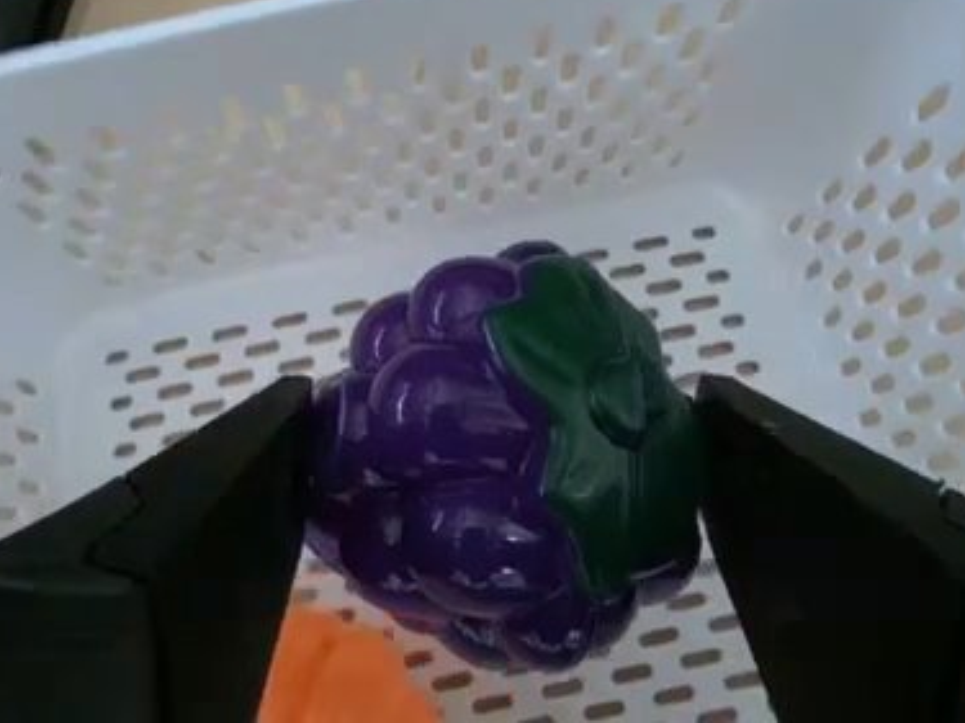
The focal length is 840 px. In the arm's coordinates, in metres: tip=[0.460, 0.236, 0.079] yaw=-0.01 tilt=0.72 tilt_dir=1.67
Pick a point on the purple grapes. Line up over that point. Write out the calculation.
Purple grapes: pixel (487, 451)
Where the gripper would land: (509, 413)
Gap right in the picture ~ -0.002 m
Gap up in the picture ~ -0.008 m
Picture right, in the arm's axes = (cos(yaw), sin(yaw)) = (cos(-0.01), sin(-0.01)) = (1.000, -0.010)
Picture up, in the arm's axes = (-sin(yaw), cos(yaw)) = (0.010, 1.000)
Move = gap right * picture right + gap up * picture up = -0.002 * (1.000, -0.010) + (-0.008) * (0.010, 1.000) = (-0.002, -0.008) m
Goal = tip + move = (0.460, 0.236) + (-0.002, -0.008) = (0.458, 0.228) m
Length of the move = sqrt((-0.002)**2 + (-0.008)**2) = 0.008 m
Lined up before the move (within 0.02 m)? 0.008 < 0.02, so yes
